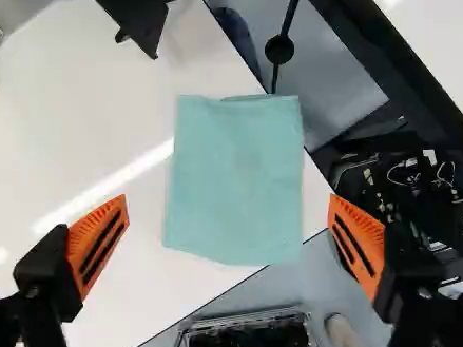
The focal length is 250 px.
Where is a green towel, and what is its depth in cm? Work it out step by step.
Position in the image: (233, 200)
Endpoints: (232, 263), (234, 97)
Size in pixels = √((234 − 232)² + (263 − 97)²) = 166 px
Physical size ≈ 24.3 cm
Distance from the camera = focal length × physical size / size in pixels = 250 × 24.3 / 166 = 36.6 cm
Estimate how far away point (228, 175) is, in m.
0.368
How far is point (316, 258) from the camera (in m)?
1.106
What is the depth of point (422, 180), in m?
0.892
